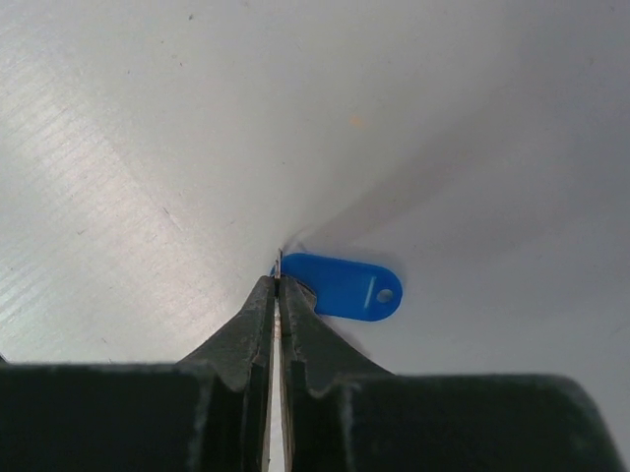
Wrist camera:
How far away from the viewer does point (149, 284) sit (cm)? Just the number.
15
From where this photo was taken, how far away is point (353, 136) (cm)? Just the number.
14
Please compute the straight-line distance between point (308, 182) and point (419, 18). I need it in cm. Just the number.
6
